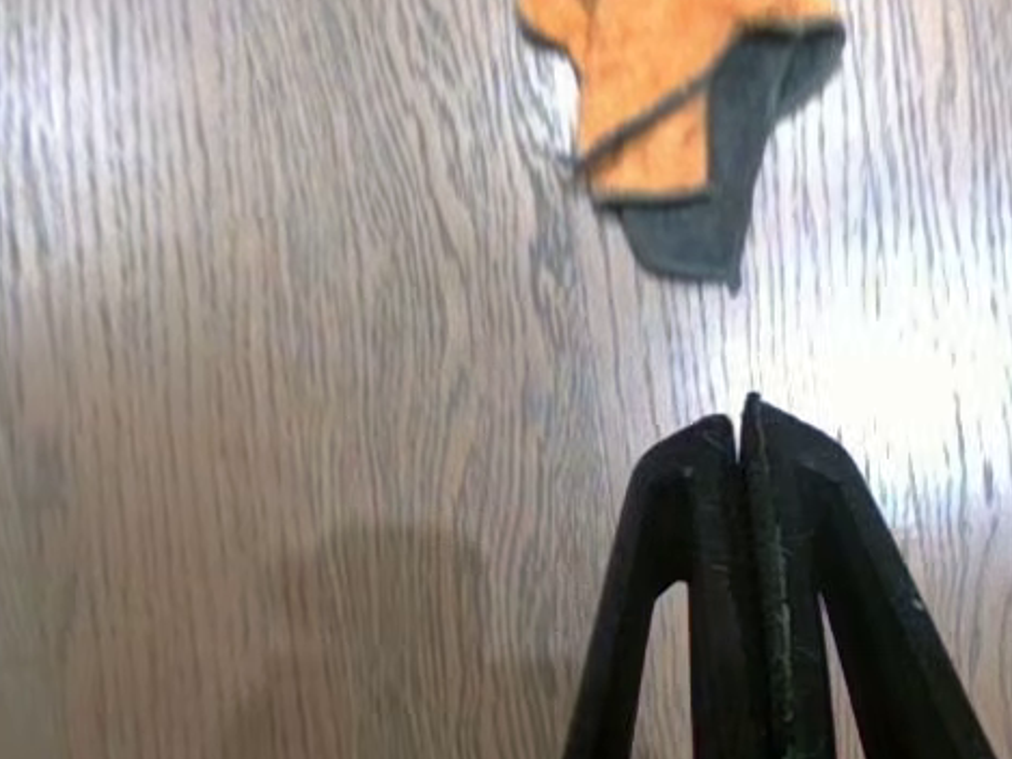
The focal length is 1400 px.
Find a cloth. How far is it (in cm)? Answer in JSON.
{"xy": [695, 29], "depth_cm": 54.3}
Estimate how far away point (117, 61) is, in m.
0.599
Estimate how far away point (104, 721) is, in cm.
60.1
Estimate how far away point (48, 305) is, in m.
0.601
